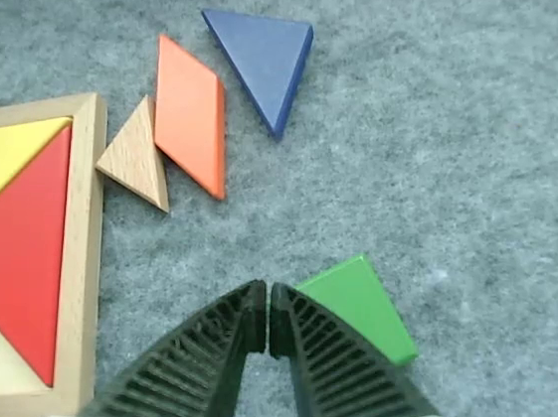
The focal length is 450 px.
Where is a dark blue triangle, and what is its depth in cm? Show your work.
Pixel: (263, 60)
Opposite edges: (237, 76), (313, 32)
Size in pixels = sqrt((313 - 237)^2 + (76 - 32)^2) = 88 px
Real size: about 3.3 cm
Depth = focal length * real size / size in pixels = 450 * 3.3 / 88 = 16.9 cm
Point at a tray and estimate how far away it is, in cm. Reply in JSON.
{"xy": [85, 268], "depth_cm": 15.5}
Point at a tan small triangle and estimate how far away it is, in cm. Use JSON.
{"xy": [135, 159], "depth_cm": 16.6}
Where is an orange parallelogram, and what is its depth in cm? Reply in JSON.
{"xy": [188, 114], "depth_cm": 16.8}
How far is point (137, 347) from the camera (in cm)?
15.3
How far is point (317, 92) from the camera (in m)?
0.174
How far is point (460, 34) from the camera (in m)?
0.172
